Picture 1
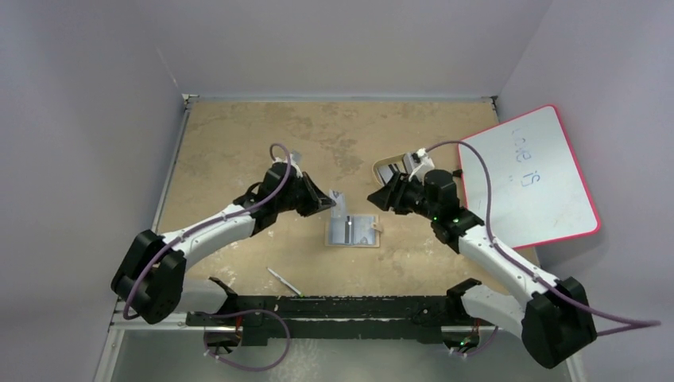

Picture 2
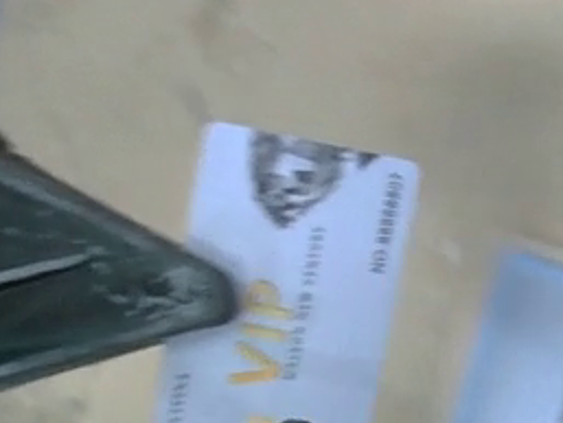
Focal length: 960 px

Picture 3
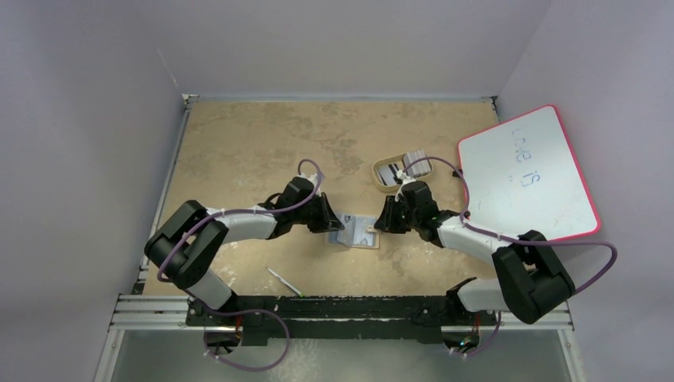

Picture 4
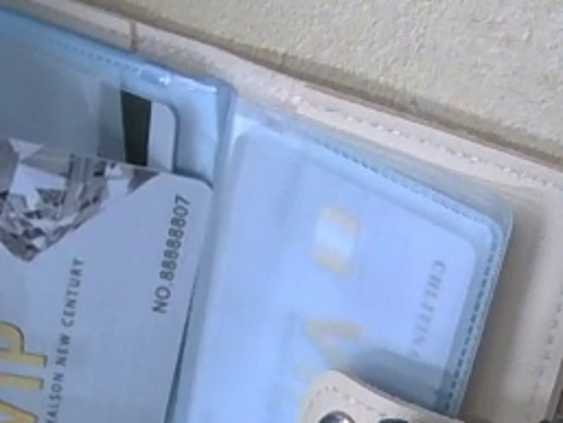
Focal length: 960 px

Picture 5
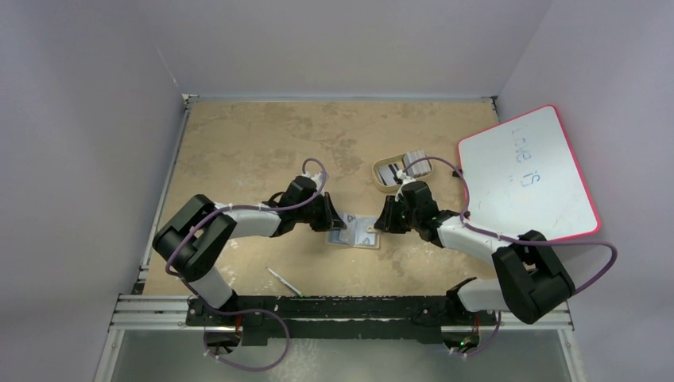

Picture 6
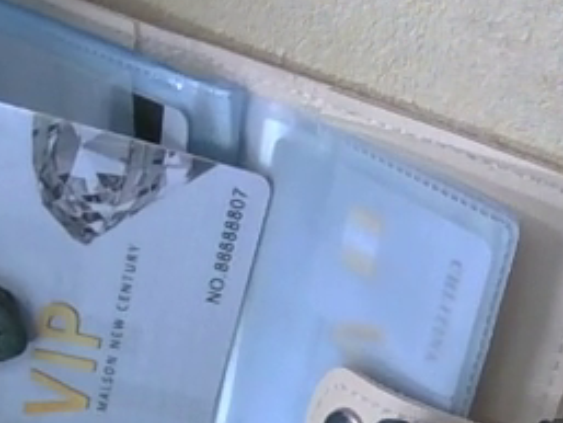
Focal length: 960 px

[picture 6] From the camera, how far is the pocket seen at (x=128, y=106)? ~0.196 m
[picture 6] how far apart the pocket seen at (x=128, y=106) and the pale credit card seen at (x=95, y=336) ~0.045 m
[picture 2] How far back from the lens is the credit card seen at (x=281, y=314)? ~0.236 m
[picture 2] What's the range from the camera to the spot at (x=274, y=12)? ~0.455 m
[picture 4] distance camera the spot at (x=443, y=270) ~0.155 m
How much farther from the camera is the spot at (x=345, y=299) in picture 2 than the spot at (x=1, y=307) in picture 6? 0.045 m
